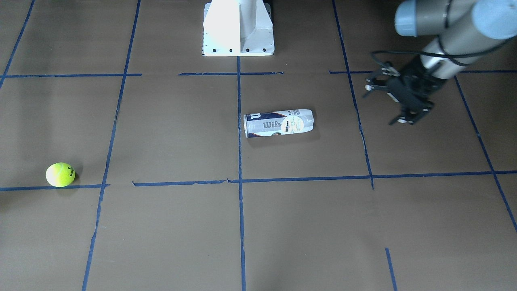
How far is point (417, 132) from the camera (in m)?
0.928
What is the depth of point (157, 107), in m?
0.921
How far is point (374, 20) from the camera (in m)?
1.133
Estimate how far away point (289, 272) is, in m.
0.734
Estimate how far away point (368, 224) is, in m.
0.800
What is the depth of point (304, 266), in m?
0.745
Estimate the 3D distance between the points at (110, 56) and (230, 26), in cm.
44.6
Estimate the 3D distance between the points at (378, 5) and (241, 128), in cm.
82.6
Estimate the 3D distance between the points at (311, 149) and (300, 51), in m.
0.404
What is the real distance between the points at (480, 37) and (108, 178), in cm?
91.3
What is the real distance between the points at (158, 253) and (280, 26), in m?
0.906
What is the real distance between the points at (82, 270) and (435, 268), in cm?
93.5
